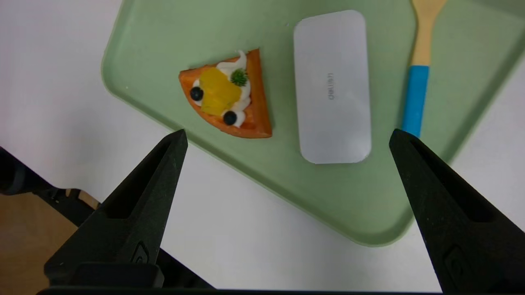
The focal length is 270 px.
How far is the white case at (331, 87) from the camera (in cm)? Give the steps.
Actual size ≈ 6.1 cm
Endpoints: (296, 89), (369, 85)
Size in pixels = √((369 - 296)² + (89 - 85)²) = 73 px
Distance = focal length · actual size / size in pixels = 270 · 6.1 / 73 = 22.6 cm
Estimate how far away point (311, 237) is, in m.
0.27
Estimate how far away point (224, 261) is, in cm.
30.4
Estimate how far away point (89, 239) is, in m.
0.07
